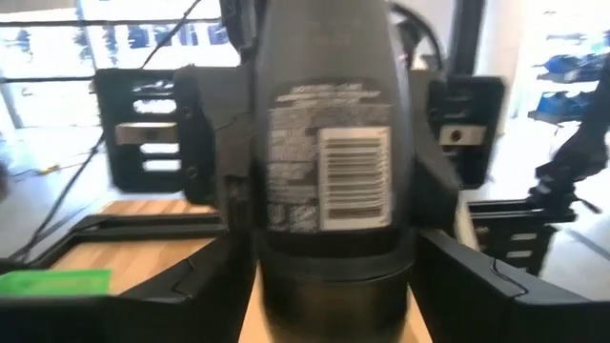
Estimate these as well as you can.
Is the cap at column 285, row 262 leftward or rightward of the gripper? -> Left.
